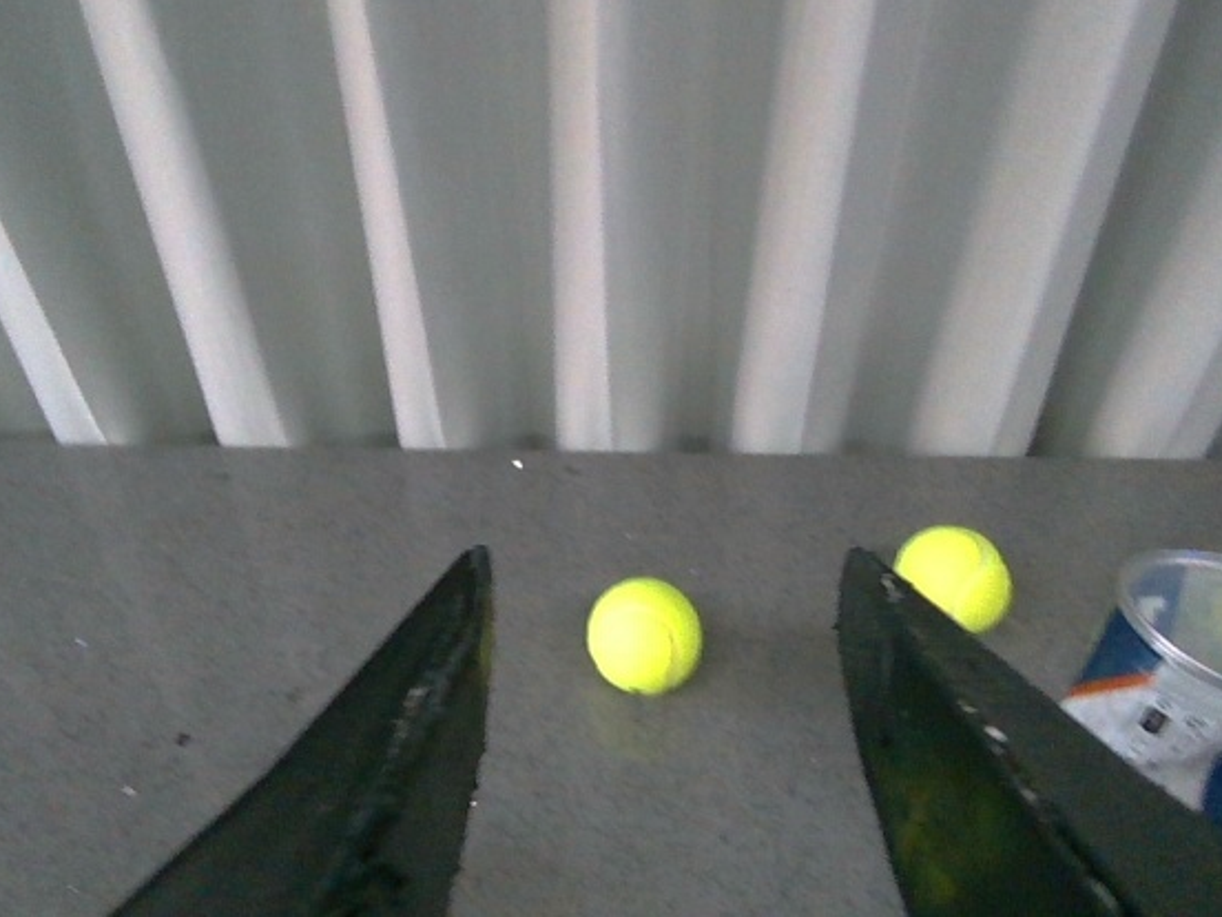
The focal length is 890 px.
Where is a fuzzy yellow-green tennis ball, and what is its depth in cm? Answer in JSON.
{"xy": [643, 630], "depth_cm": 50.7}
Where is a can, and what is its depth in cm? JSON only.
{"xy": [1178, 689], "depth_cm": 30.1}
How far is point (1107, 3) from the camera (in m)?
0.53
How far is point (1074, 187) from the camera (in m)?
0.58
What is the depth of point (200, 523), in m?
0.68
